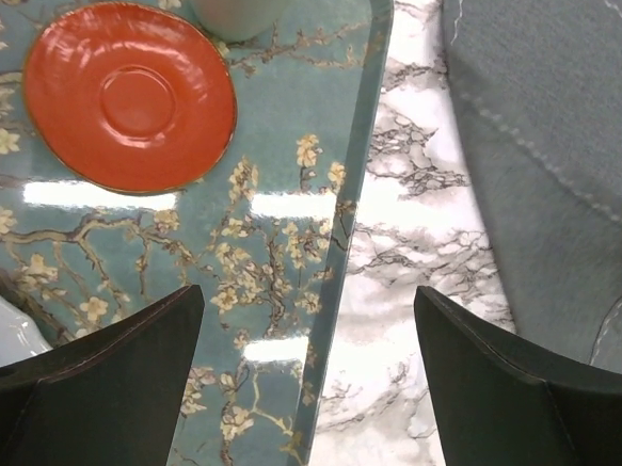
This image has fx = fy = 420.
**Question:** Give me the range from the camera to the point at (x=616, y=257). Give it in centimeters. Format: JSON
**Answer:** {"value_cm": 43.9}

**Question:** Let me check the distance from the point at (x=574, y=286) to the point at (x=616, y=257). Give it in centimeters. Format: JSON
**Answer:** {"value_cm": 6.8}

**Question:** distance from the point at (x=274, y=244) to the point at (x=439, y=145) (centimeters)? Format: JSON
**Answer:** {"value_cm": 17.1}

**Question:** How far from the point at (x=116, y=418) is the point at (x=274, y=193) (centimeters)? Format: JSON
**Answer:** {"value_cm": 23.3}

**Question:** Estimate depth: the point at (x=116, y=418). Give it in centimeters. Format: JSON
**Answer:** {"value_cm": 9.0}

